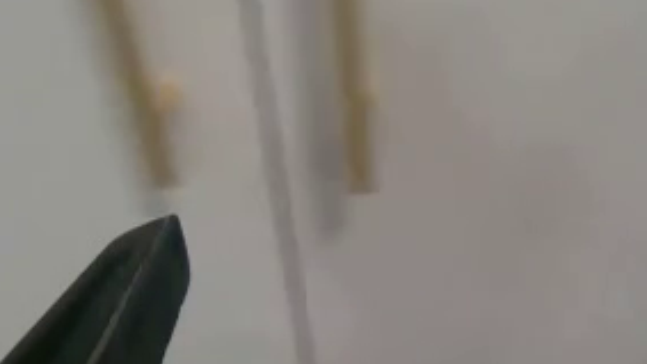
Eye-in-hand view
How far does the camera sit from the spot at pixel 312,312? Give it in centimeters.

34.2 cm

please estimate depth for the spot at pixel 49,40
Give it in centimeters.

27.2 cm

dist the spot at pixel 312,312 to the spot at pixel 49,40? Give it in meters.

0.155 m

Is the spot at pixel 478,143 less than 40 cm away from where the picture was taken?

Yep

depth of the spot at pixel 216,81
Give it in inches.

10.8 in

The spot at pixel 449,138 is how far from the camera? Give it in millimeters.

275 mm

